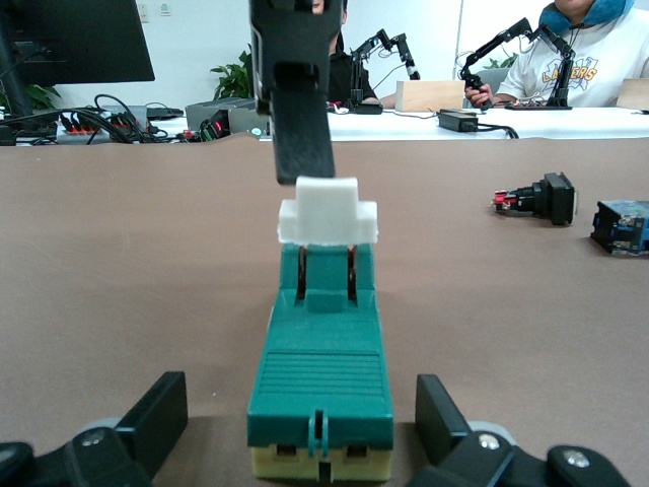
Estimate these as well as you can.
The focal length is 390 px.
Question: Measure how much further back point (552, 327) is relative to point (263, 401). Give it in centimeters. Round it. Number only.
Answer: 8

Question: Estimate the distance between the camera and point (13, 330). Give it in centimeters. Round it. Number only.
Answer: 20

Question: Depth of point (41, 145) from the viewer? Give it in centimeters. Round it. Number only.
Answer: 70

Question: Which lies at the greater depth: point (16, 26) or point (536, 279)?
Answer: point (16, 26)

Question: If I'm looking through this camera, how far away is point (568, 241)? Give it in centimeters. Round it. Number only.
Answer: 30

Question: how far point (16, 26) from point (41, 145)
Give it in centimeters. Round it. Number only.
Answer: 42

